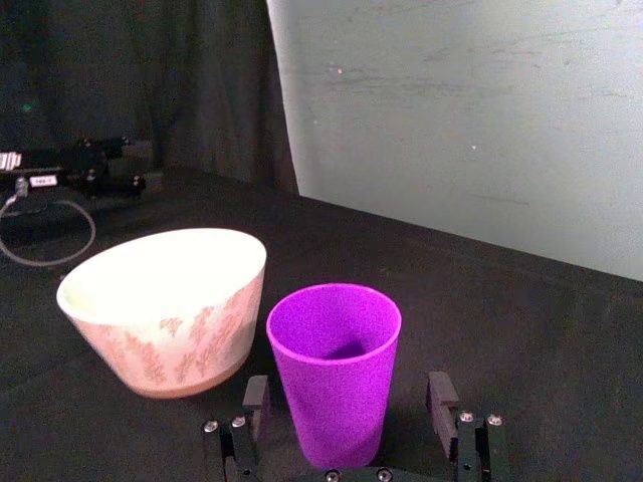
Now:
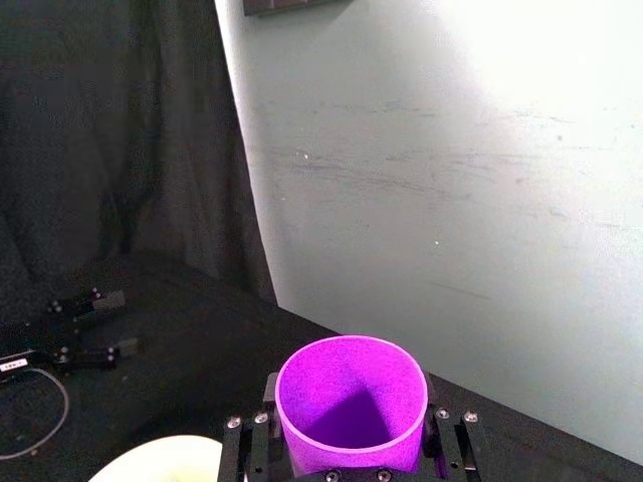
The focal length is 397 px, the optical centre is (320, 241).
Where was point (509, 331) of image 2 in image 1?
[550, 239]
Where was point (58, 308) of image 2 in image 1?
[88, 144]
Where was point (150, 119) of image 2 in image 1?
[185, 32]
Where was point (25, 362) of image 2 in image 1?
[54, 180]
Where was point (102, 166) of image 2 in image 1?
[139, 75]
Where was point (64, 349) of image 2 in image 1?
[92, 171]
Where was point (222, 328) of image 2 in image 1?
[249, 208]
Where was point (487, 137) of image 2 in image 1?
[534, 16]
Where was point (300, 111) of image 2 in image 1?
[335, 22]
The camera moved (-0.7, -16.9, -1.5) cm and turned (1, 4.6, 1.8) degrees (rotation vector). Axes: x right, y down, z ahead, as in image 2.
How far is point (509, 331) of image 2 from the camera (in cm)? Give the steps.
In image 1: (550, 239)
Lens distortion: small
Corrected for the turn = (550, 239) rotated by (-1, -4.6, -1.8) degrees = (509, 239)
Shift in y = 239 - 331 = -92 px
Pixels from centre = 239 - 241 = -2 px
Depth = (focal length * move down - pixels from centre * move ahead) / shift = (397 * (-16.9) - (-2) * (-1.5)) / (-92) = (-6709.3 - 3) / (-92) = -6712.3 / (-92) = 73.0 cm
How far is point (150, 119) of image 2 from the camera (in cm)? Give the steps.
In image 1: (185, 32)
Lens distortion: small
Corrected for the turn = (185, 32) rotated by (-1, -4.6, -1.8) degrees = (143, 39)
Shift in y = 39 - 119 = -80 px
Pixels from centre = 39 - 241 = -202 px
Depth = (focal length * move down - pixels from centre * move ahead) / shift = (397 * (-16.9) - (-202) * (-1.5)) / (-80) = (-6709.3 - 303) / (-80) = -7012.3 / (-80) = 87.7 cm
